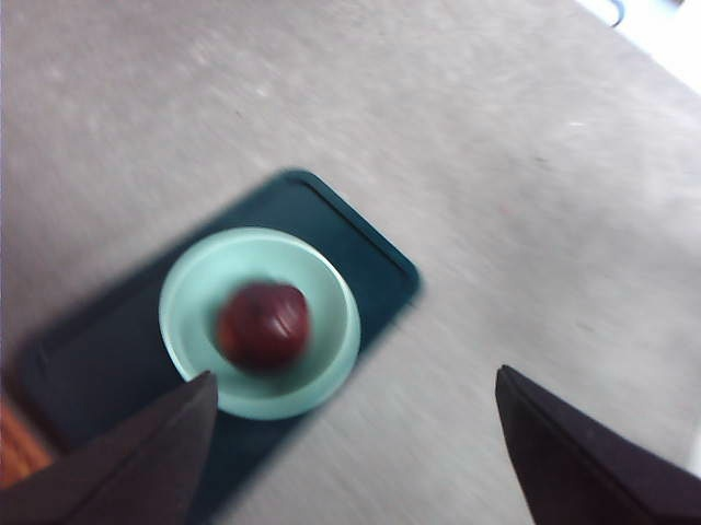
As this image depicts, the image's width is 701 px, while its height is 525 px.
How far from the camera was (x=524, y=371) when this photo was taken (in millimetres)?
420

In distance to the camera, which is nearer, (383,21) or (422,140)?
(422,140)

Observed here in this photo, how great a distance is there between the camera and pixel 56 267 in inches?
13.94

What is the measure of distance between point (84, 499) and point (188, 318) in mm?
272

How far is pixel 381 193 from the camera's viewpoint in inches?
18.57

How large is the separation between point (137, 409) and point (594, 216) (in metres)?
0.473

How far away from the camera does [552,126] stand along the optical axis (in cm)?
59.6

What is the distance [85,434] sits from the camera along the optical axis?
0.302 metres

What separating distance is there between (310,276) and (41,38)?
338 millimetres

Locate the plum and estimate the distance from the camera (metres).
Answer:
(264,324), 0.319 metres

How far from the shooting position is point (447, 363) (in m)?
0.404

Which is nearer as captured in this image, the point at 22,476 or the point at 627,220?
the point at 22,476

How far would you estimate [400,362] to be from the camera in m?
0.393

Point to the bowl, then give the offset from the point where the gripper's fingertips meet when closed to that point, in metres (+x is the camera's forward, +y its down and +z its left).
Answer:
[330, 275], offset (0.230, -0.021, 0.021)

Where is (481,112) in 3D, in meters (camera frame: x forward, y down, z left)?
(0.572, -0.174, -0.140)

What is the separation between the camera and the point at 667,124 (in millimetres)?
667

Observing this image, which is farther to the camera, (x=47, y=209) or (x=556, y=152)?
(x=556, y=152)

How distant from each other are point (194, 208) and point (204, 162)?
0.162ft

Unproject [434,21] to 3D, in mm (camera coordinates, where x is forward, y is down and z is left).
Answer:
(635, -308, -96)
